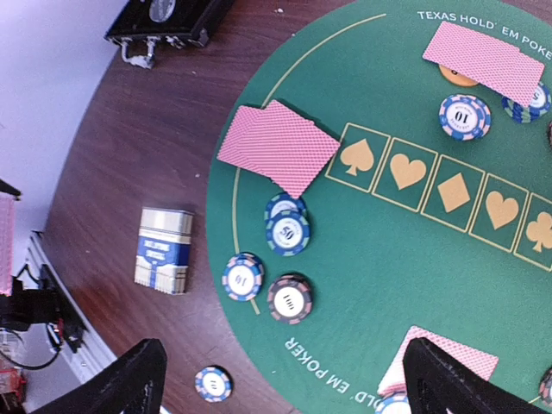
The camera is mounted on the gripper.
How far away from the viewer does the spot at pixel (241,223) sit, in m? 0.286
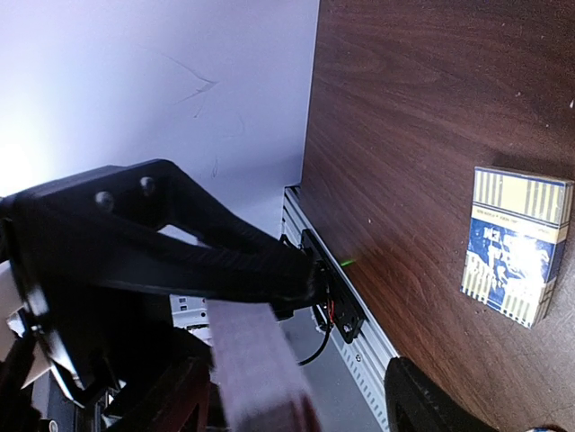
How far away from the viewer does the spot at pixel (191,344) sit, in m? 0.136
